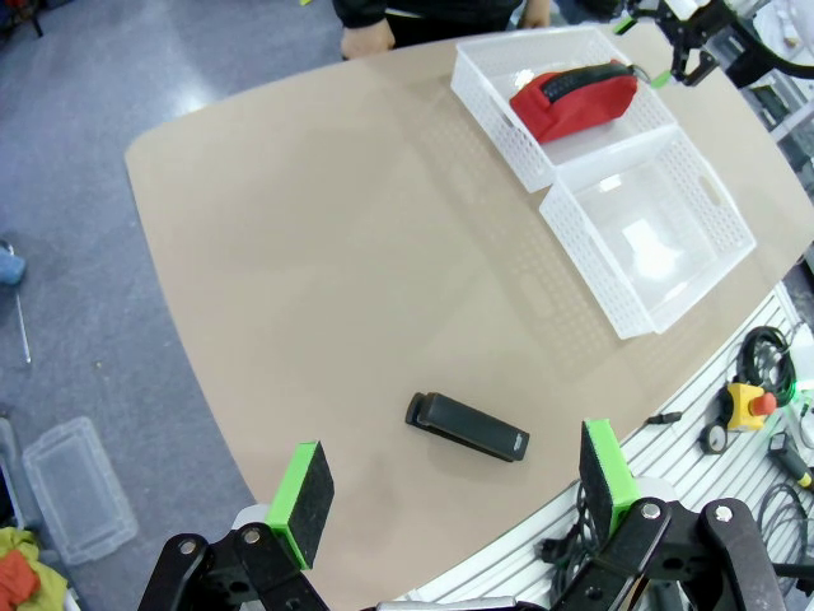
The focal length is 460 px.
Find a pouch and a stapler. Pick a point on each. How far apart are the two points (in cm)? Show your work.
Pouch: pixel (572, 101), depth ≈ 52.0 cm
Stapler: pixel (467, 427), depth ≈ 41.1 cm
Offset across the image ≈ 40.4 cm
Depth offset = 52.0 - 41.1 = 10.9 cm
Total distance = sqrt(offset across the image^2 + depth offset^2) = sqrt(40.4^2 + 10.9^2) = 41.8 cm
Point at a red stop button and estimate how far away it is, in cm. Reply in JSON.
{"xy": [756, 405], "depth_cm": 61.5}
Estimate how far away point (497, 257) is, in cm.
52.2
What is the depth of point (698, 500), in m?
0.63
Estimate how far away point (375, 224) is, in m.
0.50
